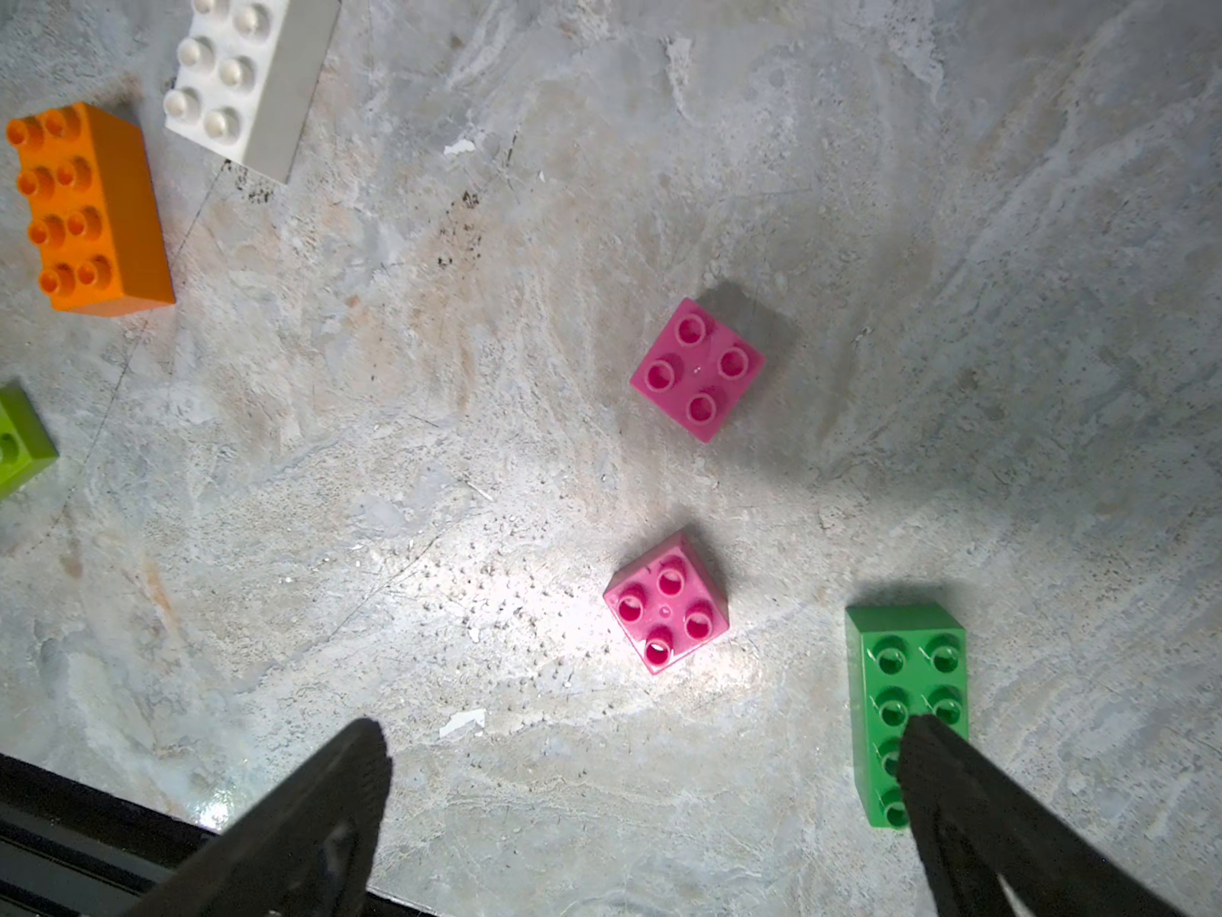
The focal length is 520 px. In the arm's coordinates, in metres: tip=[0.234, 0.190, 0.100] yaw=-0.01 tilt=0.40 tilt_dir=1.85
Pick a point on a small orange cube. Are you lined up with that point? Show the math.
Small orange cube: at (85, 186)
Spot straight below the gripper: (665, 599)
Offset right in the picture ≈ -0.207 m
Offset up in the picture ≈ 0.129 m
Picture right, in the arm's axes = (cos(yaw), sin(yaw)) = (cos(-0.01), sin(-0.01)) = (1.000, -0.010)
Picture up, in the arm's axes = (-sin(yaw), cos(yaw)) = (0.010, 1.000)
Move = offset right * picture right + offset up * picture up = -0.207 * (1.000, -0.010) + 0.129 * (0.010, 1.000) = (-0.206, 0.131) m
Goal = tip + move = (0.234, 0.190) + (-0.206, 0.131) = (0.028, 0.321) m
Length of the move = sqrt((-0.206)^2 + 0.131^2) = 0.244 m
Lined up (within 0.02 m)? 0.244 >= 0.02, so no
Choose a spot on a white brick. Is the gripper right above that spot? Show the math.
White brick: at (253, 52)
Spot straight below the gripper: (665, 599)
Offset right in the picture ≈ -0.140 m
Offset up in the picture ≈ 0.167 m
Picture right, in the arm's axes = (cos(yaw), sin(yaw)) = (cos(-0.01), sin(-0.01)) = (1.000, -0.010)
Picture up, in the arm's axes = (-sin(yaw), cos(yaw)) = (0.010, 1.000)
Move = offset right * picture right + offset up * picture up = -0.140 * (1.000, -0.010) + 0.167 * (0.010, 1.000) = (-0.138, 0.168) m
Goal = tip + move = (0.234, 0.190) + (-0.138, 0.168) = (0.096, 0.358) m
Length of the move = sqrt((-0.138)^2 + 0.168^2) = 0.217 m
Lined up (within 0.02 m)? 0.217 >= 0.02, so no
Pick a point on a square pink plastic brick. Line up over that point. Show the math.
Square pink plastic brick: at (696, 374)
Spot straight below the gripper: (665, 599)
Offset right in the picture ≈ 0.008 m
Offset up in the picture ≈ 0.068 m
Picture right, in the arm's axes = (cos(yaw), sin(yaw)) = (cos(-0.01), sin(-0.01)) = (1.000, -0.010)
Picture up, in the arm's axes = (-sin(yaw), cos(yaw)) = (0.010, 1.000)
Move = offset right * picture right + offset up * picture up = 0.008 * (1.000, -0.010) + 0.068 * (0.010, 1.000) = (0.009, 0.068) m
Goal = tip + move = (0.234, 0.190) + (0.009, 0.068) = (0.243, 0.258) m
Length of the move = sqrt(0.009^2 + 0.068^2) = 0.069 m
Already lined up (within 0.02 m)? 0.069 >= 0.02, so no
